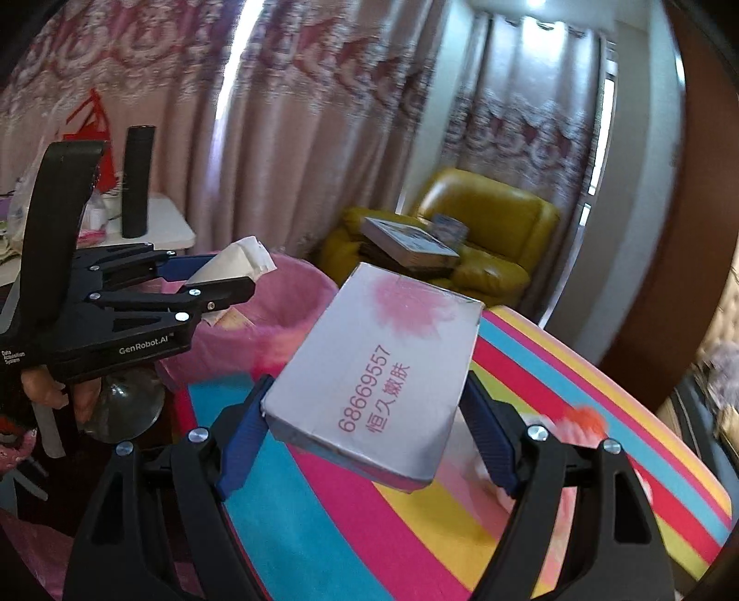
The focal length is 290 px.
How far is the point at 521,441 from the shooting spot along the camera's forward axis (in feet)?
0.226

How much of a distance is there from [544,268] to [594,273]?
35.7 centimetres

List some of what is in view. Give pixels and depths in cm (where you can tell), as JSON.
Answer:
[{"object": "white side table", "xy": [162, 231], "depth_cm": 48.0}, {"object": "bin", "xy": [287, 305], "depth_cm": 46.3}, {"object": "packet", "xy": [240, 261], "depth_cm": 18.0}, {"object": "dark cylinder", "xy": [136, 180]}, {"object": "white tissue box", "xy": [379, 365], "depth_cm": 10.5}]

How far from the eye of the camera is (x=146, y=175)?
1.255 ft

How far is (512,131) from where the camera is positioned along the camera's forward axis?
1452 mm

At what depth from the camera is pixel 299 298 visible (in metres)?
0.445

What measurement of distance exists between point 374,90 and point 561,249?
1.394 m

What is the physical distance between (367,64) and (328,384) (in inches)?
59.32

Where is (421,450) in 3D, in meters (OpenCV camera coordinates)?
(0.017, 0.048, 0.085)

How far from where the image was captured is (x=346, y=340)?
0.112 meters

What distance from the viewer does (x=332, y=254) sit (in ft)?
4.402

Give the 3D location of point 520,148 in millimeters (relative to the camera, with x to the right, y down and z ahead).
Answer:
(982, -1012, 1458)

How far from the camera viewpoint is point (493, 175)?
1.646m

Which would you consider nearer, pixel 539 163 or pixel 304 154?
pixel 304 154

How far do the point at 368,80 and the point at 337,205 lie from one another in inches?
27.92

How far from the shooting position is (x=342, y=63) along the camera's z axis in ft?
3.220

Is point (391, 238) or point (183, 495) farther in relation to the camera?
point (391, 238)

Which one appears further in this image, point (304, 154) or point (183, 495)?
point (304, 154)
